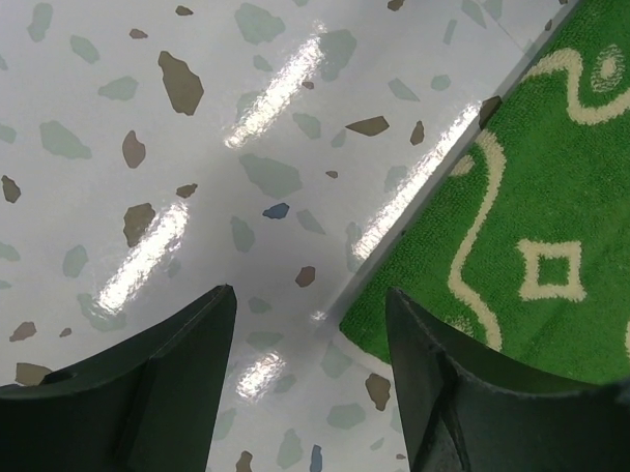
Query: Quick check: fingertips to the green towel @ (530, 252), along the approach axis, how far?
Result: ~35 mm
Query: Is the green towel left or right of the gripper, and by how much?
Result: 102 mm to the right
